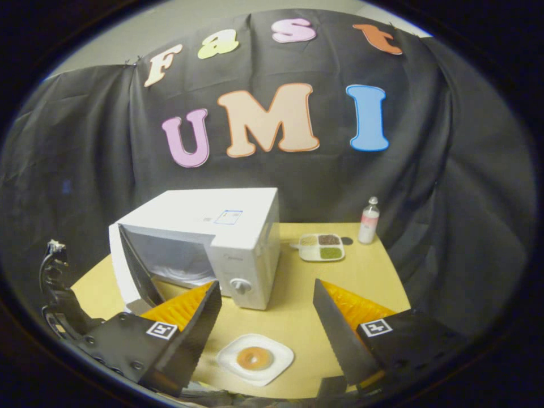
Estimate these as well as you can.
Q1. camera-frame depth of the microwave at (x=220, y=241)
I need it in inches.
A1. 11.9

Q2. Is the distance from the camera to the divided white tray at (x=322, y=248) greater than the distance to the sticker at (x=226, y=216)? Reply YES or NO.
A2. YES

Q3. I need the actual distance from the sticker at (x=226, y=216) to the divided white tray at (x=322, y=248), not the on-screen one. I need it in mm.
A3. 373

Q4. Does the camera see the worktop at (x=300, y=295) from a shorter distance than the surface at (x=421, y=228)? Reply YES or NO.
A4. YES

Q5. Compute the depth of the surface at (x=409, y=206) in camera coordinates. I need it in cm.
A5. 63.2

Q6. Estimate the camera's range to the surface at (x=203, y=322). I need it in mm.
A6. 86

